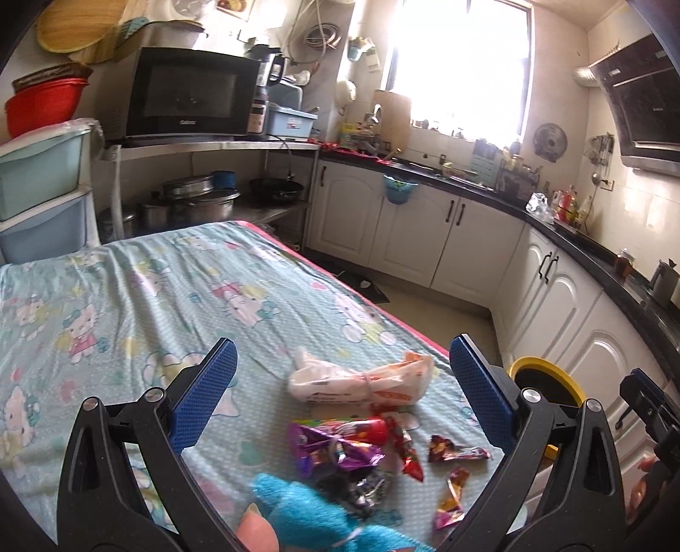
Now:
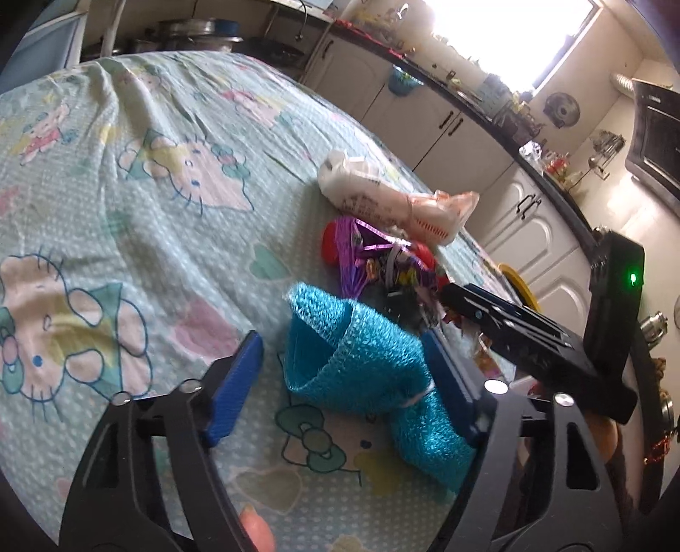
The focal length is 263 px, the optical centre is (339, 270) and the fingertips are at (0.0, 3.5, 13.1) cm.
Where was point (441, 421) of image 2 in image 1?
out of view
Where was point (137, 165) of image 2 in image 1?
[156, 380]
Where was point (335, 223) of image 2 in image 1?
[292, 425]
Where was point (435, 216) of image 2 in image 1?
[393, 387]
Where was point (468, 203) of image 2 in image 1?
[425, 366]
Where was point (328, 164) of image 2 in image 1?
[294, 364]
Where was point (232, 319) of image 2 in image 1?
[227, 490]
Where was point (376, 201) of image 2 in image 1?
[332, 393]
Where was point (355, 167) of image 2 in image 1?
[303, 378]
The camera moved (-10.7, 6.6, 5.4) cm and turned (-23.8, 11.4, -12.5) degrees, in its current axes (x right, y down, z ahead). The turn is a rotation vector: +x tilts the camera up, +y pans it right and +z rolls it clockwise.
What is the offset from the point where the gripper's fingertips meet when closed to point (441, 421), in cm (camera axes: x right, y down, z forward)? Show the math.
In image 1: out of view, so can't triangulate
Depth: about 11.5 cm
Right of the camera: about 5.4 cm
Down from the camera: about 8.1 cm
Offset = (right, down, depth) - fingertips = (5.4, 8.1, 11.5) - (0.0, 3.5, 13.1) = (5.4, 4.6, -1.6) cm
Between the fingers? no
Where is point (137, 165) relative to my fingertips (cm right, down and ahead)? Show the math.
In image 1: (156, 380)
Lens distortion: too large to triangulate
Depth: about 14.7 cm
Right of the camera: about -15.8 cm
Down from the camera: about -8.2 cm
Offset = (right, down, depth) - fingertips = (-15.8, -8.2, 14.7) - (0.0, 3.5, 13.1) = (-15.8, -11.7, 1.6) cm
Between the fingers? no
